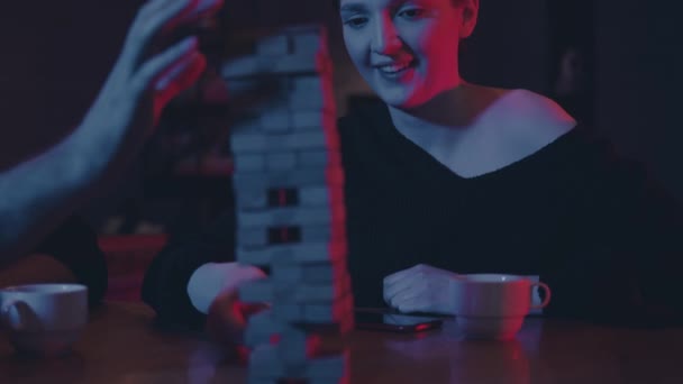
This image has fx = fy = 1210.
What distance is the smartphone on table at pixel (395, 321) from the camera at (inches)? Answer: 59.7in
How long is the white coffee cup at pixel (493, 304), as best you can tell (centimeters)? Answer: 11.5cm
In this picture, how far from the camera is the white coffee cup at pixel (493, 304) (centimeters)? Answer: 144.1cm
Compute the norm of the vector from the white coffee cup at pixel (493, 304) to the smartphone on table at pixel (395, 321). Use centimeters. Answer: 13.9cm
